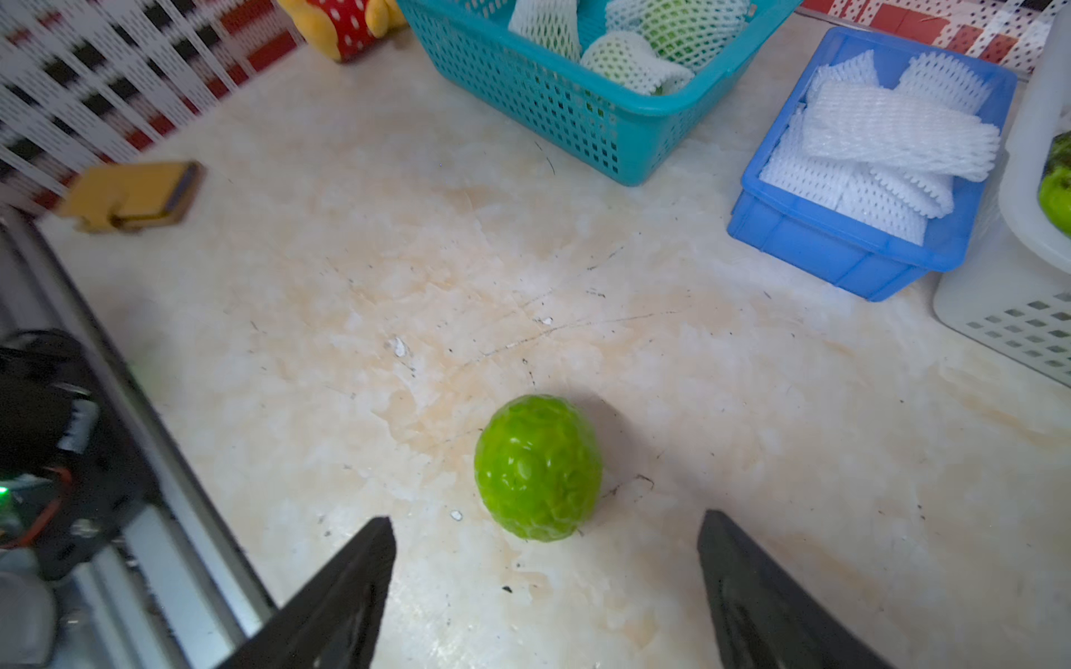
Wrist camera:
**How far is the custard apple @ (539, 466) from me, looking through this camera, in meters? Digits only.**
0.196

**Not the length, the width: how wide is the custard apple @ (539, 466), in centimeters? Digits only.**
7.3

